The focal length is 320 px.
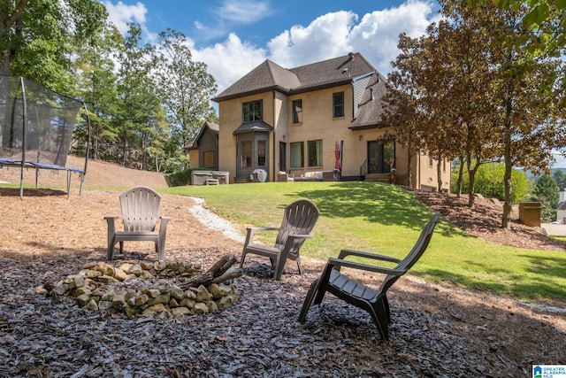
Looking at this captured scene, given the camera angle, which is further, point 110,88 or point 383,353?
point 110,88

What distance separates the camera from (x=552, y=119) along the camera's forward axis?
428 inches

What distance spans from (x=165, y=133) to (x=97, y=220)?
28.0 metres

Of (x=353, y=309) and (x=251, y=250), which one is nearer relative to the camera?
(x=353, y=309)

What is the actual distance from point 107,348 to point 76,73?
3174 centimetres

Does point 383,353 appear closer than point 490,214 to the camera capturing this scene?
Yes

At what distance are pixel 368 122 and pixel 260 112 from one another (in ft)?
25.3

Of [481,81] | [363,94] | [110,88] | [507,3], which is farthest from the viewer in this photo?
[110,88]

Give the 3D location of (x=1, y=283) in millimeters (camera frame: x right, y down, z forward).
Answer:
(-3153, 1059, 3633)

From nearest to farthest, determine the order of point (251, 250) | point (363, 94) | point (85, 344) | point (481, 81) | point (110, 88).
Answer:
point (85, 344), point (251, 250), point (481, 81), point (363, 94), point (110, 88)

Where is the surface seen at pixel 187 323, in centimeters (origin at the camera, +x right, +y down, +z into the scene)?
(-87, 123, 297)

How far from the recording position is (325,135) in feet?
70.5

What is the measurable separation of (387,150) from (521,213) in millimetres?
7740

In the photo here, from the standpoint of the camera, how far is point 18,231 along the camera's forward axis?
617 centimetres

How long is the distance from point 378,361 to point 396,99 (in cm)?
1560

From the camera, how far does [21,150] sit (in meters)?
7.93

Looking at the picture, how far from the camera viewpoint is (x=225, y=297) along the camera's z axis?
3480 millimetres

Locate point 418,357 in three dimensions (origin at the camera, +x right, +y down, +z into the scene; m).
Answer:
(1.12, 1.39, 2.69)

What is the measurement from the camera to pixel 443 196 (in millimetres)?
15203

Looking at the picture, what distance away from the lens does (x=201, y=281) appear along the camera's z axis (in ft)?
11.7

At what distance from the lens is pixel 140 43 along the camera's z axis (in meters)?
34.1

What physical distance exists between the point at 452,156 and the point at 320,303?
41.5ft

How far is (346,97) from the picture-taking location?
20.9 m
